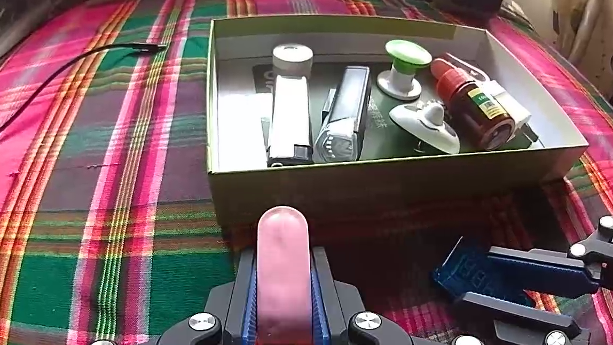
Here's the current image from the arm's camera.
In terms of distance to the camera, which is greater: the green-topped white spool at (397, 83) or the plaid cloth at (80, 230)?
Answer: The green-topped white spool is farther.
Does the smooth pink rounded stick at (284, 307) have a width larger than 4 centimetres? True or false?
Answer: False
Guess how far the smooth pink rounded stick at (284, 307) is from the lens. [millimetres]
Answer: Around 98 millimetres.
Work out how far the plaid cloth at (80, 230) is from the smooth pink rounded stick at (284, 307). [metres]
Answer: It comes to 0.111 metres.
